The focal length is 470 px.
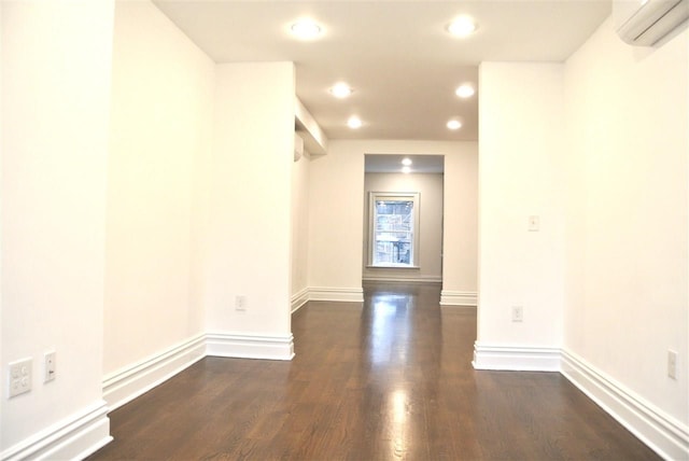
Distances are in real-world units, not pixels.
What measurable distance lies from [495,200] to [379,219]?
7309 millimetres

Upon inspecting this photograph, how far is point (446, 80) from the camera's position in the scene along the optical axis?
4.06 meters

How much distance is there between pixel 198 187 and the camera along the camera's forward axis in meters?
3.55

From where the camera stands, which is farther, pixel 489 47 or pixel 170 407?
pixel 489 47

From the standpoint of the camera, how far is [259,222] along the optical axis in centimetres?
372

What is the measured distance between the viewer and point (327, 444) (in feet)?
7.04

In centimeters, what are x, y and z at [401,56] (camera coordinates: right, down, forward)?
(43, -131, 352)

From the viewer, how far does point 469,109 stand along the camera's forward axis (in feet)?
16.5

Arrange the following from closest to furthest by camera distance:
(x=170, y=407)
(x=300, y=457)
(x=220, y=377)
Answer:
(x=300, y=457)
(x=170, y=407)
(x=220, y=377)

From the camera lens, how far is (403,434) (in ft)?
7.45

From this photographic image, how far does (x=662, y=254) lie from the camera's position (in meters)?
2.18

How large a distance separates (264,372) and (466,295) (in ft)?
14.1

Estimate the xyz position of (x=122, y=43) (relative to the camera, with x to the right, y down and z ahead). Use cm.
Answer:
(-120, -101, 253)

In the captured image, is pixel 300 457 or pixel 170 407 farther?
pixel 170 407

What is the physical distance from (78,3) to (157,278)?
1.64 metres

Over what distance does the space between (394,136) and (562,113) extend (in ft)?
10.5

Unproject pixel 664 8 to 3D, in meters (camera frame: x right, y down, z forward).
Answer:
(1.36, -0.95, 1.99)

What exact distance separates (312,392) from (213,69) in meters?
2.61

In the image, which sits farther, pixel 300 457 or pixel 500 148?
pixel 500 148

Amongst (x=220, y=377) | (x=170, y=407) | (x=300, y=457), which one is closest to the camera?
(x=300, y=457)

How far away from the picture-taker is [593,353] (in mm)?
2955

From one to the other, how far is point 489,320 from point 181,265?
2.31 meters

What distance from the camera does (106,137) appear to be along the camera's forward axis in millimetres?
2068
